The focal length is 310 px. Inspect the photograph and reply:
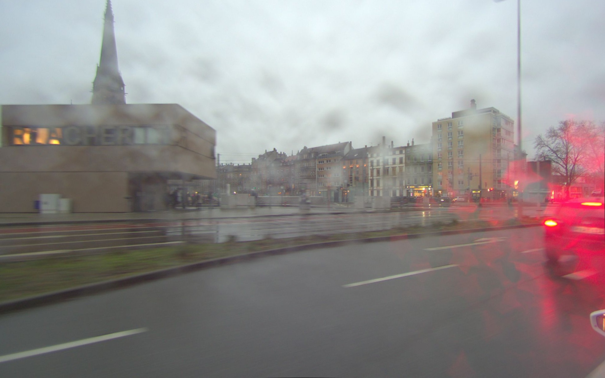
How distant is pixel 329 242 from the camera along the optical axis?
8.55 m

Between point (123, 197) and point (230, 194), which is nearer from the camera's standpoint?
point (123, 197)

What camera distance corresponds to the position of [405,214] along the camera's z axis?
2806 centimetres

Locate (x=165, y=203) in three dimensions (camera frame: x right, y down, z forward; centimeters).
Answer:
(-1092, 89, 2430)

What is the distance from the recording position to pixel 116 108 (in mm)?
22183

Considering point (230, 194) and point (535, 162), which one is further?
point (230, 194)

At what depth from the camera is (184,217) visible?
1900cm

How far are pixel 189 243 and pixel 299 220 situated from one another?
71.5ft

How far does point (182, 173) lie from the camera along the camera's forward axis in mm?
26220

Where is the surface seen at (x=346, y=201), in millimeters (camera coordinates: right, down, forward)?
(5615, 1276, 41408)

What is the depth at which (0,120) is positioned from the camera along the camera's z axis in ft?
73.2

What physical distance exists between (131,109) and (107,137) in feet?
8.61

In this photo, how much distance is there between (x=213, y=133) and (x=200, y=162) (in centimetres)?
497

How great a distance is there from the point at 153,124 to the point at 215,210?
24.3 ft

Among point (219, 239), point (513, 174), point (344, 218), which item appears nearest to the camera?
point (219, 239)

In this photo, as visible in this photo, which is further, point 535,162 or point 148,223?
point 148,223

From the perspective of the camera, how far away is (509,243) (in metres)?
7.37

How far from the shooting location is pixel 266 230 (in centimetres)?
956

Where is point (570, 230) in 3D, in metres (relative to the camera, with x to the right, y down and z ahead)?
(5.56, 0.79, 6.49)

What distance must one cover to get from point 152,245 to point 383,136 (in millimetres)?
27248

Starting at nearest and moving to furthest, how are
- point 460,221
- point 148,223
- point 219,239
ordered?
point 219,239
point 460,221
point 148,223

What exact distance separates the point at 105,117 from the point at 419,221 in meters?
22.0

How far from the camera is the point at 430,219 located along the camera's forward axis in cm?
1377
